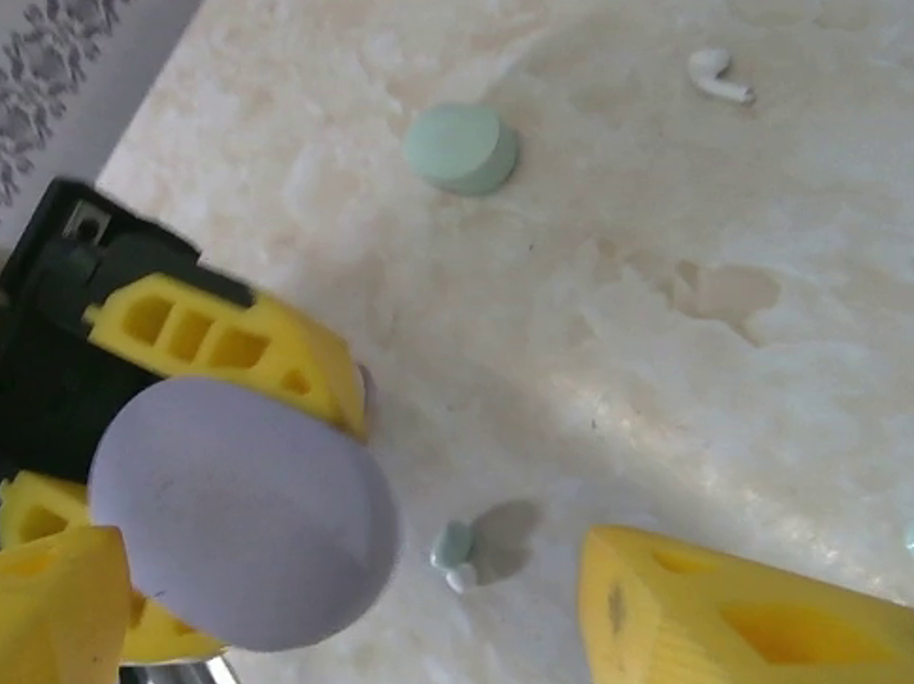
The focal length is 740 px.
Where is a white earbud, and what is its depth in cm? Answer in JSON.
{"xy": [711, 68], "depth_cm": 30.9}
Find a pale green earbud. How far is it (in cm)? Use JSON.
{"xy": [458, 549], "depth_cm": 30.4}
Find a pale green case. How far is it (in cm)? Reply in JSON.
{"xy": [462, 147], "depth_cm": 35.9}
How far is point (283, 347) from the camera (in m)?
0.152
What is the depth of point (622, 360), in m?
0.298
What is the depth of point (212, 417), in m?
0.138
